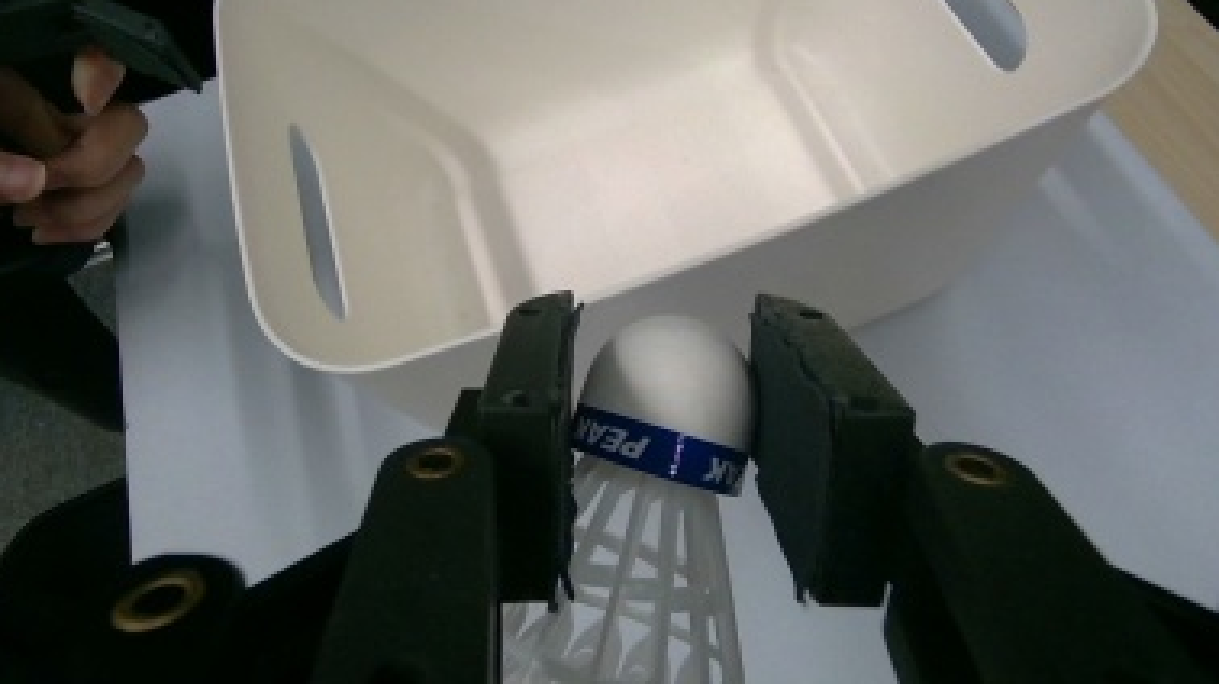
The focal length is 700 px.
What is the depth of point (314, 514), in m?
0.314
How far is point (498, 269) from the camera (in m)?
0.349
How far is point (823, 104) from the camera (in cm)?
35.5
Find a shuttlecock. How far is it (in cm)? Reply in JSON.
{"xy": [682, 369], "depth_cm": 8.8}
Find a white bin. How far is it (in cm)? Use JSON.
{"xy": [656, 111], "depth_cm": 37.0}
